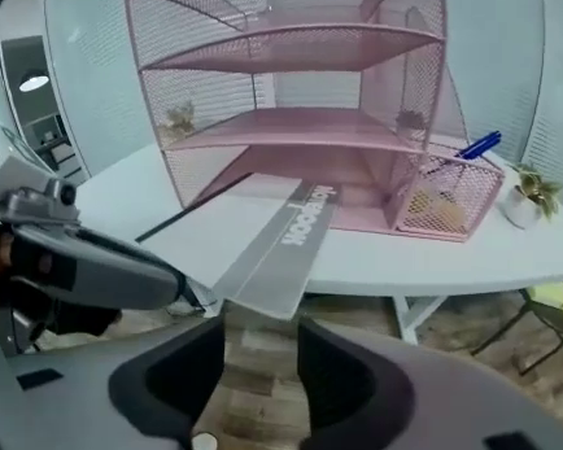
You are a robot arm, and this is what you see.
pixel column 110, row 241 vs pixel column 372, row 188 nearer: pixel column 110, row 241
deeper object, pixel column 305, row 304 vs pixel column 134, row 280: pixel column 305, row 304
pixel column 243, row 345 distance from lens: 79 cm
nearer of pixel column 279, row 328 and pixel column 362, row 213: pixel column 362, row 213
